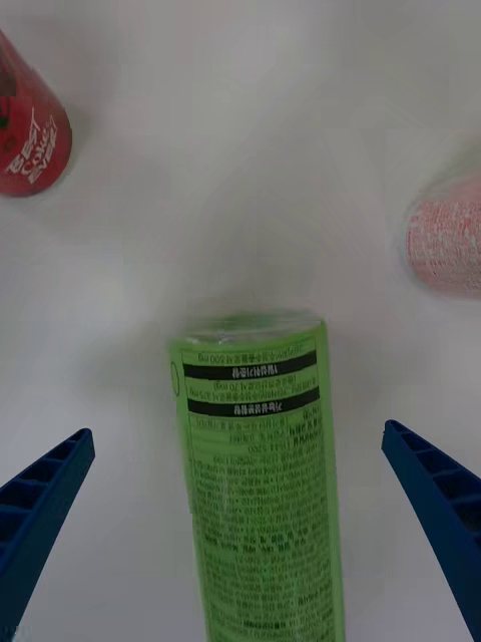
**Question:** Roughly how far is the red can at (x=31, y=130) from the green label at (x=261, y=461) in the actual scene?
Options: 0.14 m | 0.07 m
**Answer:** 0.14 m

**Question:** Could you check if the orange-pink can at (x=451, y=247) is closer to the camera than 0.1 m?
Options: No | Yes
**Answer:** No

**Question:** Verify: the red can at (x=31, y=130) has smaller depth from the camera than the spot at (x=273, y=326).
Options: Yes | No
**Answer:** Yes

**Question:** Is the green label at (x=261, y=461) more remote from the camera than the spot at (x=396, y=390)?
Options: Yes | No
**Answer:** No

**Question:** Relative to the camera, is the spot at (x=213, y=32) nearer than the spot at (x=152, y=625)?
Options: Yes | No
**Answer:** Yes

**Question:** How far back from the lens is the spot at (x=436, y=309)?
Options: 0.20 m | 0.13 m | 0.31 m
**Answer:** 0.20 m

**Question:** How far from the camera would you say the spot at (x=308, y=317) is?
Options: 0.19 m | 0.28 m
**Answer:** 0.19 m

